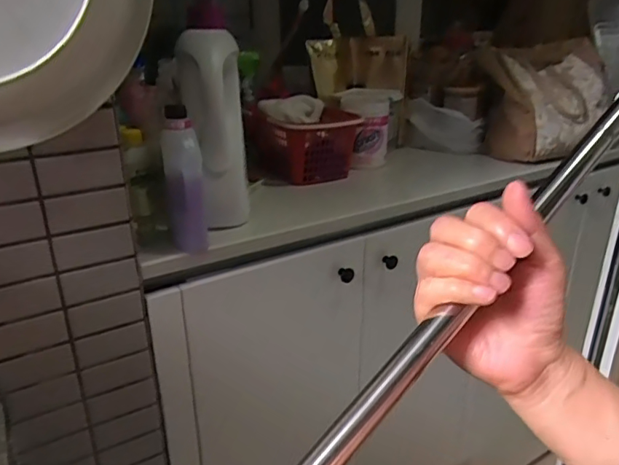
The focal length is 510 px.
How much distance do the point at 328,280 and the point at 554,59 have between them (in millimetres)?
813

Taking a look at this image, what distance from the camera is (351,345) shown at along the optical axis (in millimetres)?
904

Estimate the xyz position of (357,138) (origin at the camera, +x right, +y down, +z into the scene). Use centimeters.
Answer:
(9.8, -19.4, 105.4)

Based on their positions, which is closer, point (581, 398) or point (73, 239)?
point (581, 398)

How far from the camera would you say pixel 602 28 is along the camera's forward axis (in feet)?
3.976

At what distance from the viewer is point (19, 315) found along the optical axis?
24.57 inches

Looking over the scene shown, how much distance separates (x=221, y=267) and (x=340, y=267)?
0.215 meters

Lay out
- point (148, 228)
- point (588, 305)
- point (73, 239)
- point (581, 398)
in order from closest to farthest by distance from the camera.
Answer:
1. point (581, 398)
2. point (73, 239)
3. point (148, 228)
4. point (588, 305)

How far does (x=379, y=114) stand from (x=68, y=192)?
0.645m

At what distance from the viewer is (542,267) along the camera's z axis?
0.297 meters

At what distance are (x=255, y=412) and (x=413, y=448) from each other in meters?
0.579

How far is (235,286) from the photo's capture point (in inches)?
30.73

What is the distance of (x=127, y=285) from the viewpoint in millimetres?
687

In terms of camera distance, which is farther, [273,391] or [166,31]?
[166,31]

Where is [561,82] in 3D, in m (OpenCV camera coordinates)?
(0.570, -0.339, 1.161)

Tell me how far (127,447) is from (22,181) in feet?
1.384

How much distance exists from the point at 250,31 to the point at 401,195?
0.556 meters

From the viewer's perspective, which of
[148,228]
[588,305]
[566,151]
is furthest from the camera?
[588,305]

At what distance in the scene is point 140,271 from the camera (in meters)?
0.695

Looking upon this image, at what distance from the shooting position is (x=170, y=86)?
0.944 m

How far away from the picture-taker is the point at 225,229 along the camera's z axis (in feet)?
2.552

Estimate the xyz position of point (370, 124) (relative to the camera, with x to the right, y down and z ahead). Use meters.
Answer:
(0.124, -0.220, 1.049)

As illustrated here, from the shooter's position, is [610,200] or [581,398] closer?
[581,398]
